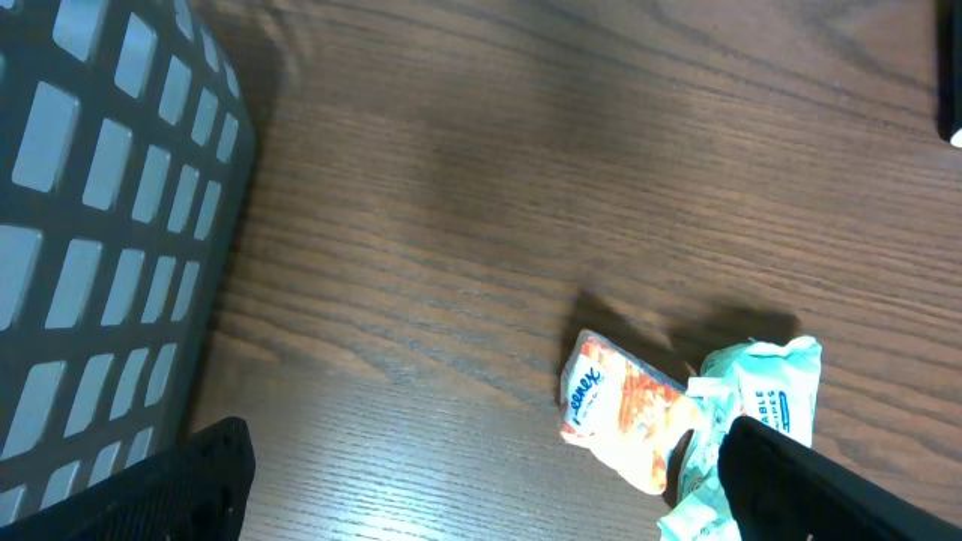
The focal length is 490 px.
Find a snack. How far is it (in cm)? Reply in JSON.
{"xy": [629, 411], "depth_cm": 21.6}
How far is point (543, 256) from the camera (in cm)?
26.4
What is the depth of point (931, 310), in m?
0.26
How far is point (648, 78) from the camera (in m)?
0.28
